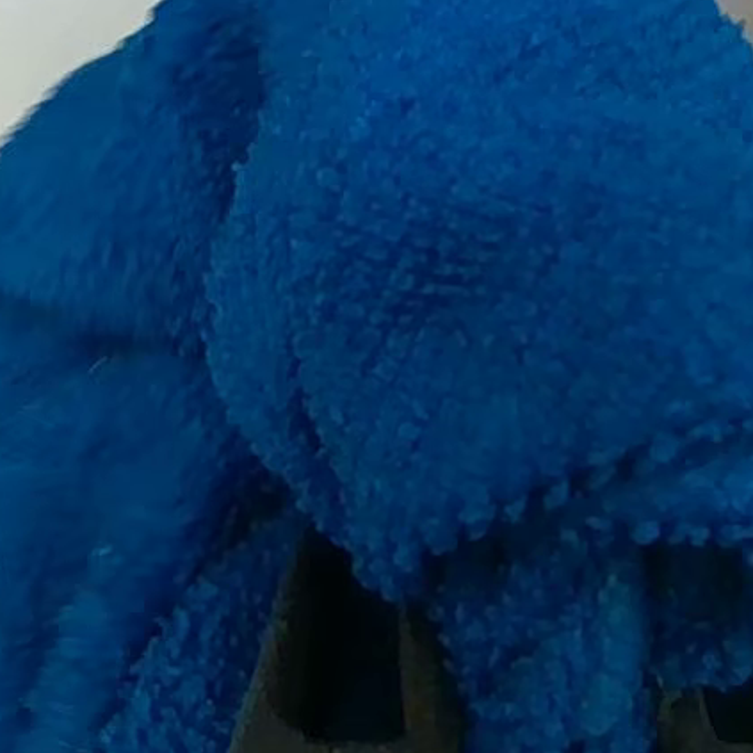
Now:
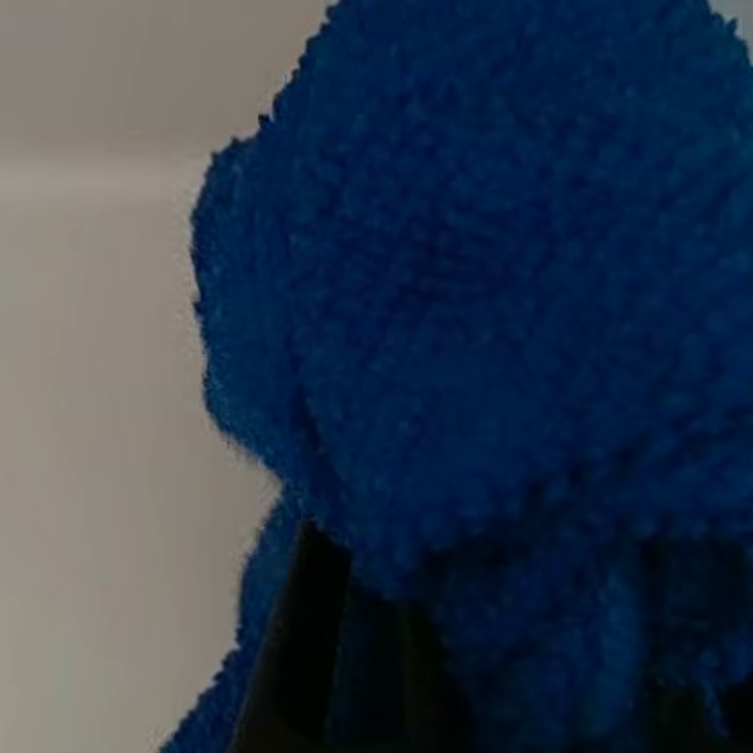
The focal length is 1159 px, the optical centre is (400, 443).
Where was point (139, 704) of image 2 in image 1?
out of view
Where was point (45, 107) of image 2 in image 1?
out of view
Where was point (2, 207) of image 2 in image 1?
out of view
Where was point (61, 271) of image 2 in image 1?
out of view
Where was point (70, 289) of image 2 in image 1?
out of view
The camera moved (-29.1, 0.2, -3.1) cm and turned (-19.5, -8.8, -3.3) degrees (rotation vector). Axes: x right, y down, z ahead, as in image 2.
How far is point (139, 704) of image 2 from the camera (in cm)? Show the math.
Match in image 1: out of view, so can't triangulate
Estimated depth ~ 23.3 cm
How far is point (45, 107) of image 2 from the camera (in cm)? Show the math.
Match in image 1: out of view, so can't triangulate
Estimated depth ~ 27.6 cm
